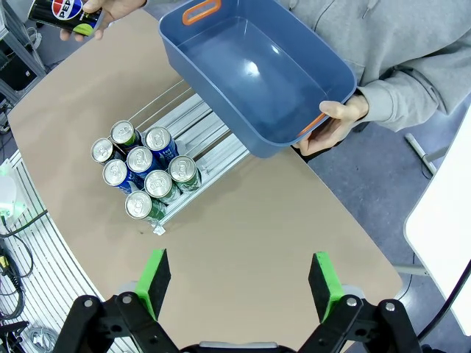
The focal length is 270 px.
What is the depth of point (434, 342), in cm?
135.0
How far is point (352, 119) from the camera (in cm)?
37.5
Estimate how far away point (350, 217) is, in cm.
62.1
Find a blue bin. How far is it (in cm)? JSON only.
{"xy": [263, 71], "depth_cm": 44.7}
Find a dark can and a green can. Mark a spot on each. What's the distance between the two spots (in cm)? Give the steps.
Dark can: at (159, 141), depth ≈ 49.0 cm
Green can: at (184, 170), depth ≈ 47.9 cm
Offset across the image ≈ 7.7 cm
Depth offset = 49.0 − 47.9 = 1.1 cm
Distance = √(offset across the image² + depth offset²) = √(7.7² + 1.1²) = 7.8 cm
